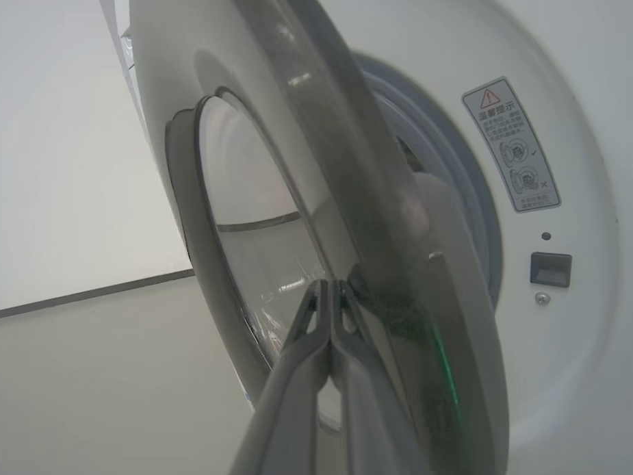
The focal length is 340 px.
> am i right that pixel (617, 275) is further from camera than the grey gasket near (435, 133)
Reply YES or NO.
NO.
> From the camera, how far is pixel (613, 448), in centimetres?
That's 20.0 centimetres.
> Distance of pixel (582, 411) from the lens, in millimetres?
It's about 215 millimetres away.
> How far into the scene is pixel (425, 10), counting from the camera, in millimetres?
Maybe 209 millimetres.
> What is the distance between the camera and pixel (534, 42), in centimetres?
The camera is 17.4 centimetres from pixel (534, 42).
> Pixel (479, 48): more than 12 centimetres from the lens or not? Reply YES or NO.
YES.
